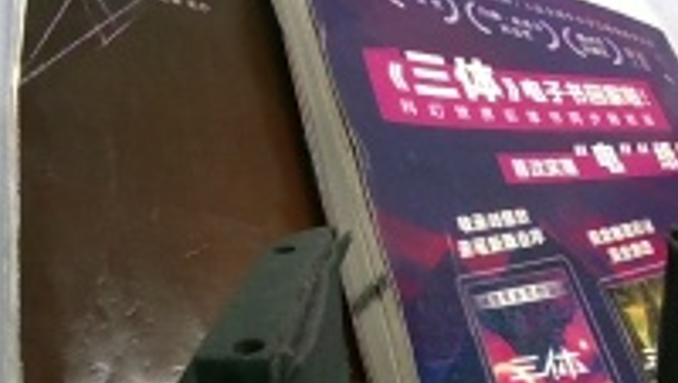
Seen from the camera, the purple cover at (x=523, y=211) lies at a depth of 7.5 inches.
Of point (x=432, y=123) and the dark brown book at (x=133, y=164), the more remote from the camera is point (x=432, y=123).
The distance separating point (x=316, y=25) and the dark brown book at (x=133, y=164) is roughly 2.3 inches.
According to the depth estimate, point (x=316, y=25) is 7.5 inches from the camera.
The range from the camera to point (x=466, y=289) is 6.5 inches.
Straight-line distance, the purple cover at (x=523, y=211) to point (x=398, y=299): 2.3 inches.
